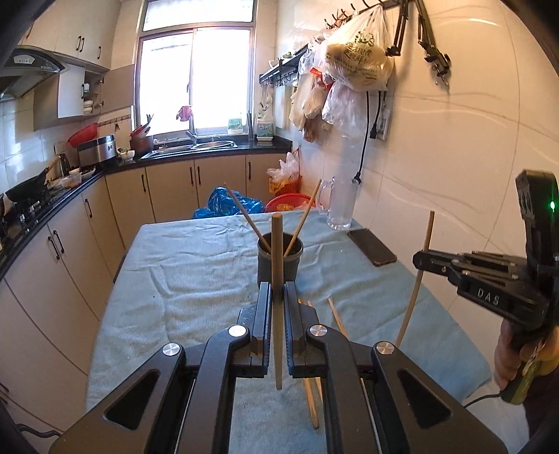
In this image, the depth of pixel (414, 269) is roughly 602 mm.
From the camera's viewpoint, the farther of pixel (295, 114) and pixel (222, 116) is pixel (222, 116).
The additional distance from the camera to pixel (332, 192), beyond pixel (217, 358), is 560 mm.
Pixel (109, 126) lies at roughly 1361 mm from the camera.
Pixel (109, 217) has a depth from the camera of 1244 mm.
